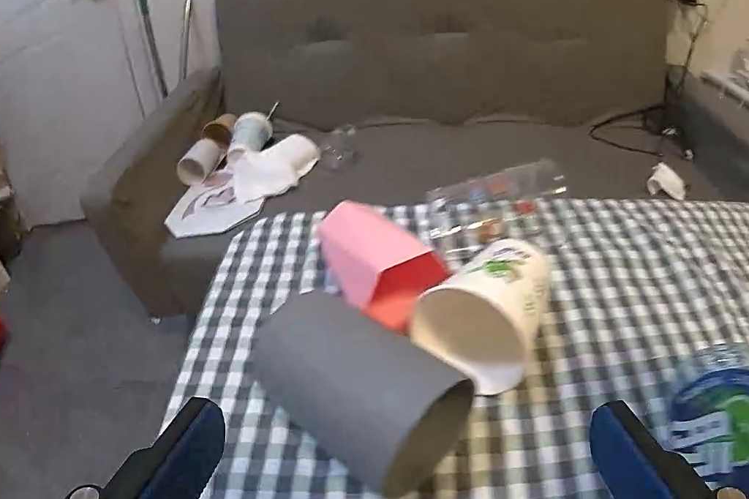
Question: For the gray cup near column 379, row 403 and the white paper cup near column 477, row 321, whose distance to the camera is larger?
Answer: Comparing the white paper cup near column 477, row 321 and the gray cup near column 379, row 403, the more distant object is the white paper cup.

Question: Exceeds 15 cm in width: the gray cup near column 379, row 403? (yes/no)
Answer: no

